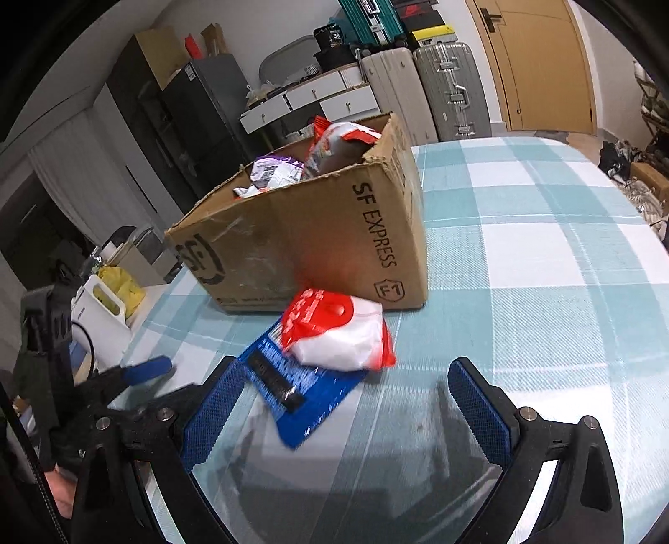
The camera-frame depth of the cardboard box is 15.0 cm.
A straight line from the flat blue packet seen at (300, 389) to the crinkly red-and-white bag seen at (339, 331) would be 4.5 cm long.
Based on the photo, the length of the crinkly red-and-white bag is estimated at 6.8 cm.
